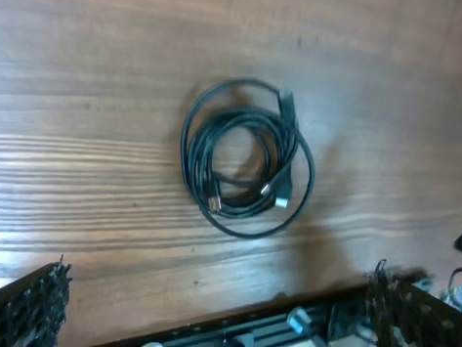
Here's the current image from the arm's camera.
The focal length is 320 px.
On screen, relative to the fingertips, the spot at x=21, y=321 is lower.
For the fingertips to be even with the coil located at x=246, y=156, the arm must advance 269 millimeters.
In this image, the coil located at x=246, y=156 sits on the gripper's right.
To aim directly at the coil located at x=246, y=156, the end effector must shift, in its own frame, down.
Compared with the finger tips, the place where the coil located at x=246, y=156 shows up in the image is higher.
